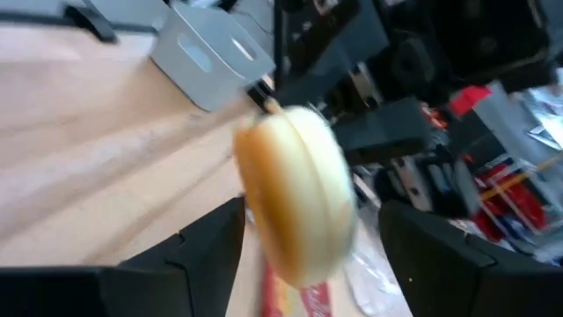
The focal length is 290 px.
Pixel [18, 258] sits 17.2 centimetres from the camera.
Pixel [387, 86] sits 15.8 centimetres from the camera.
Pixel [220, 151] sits 39.1 centimetres from the camera.
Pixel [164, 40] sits 38.4 centimetres from the camera.
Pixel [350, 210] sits 10.2 centimetres from the camera.
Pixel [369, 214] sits 44.9 centimetres from the camera.
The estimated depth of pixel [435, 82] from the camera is 15.0 centimetres.
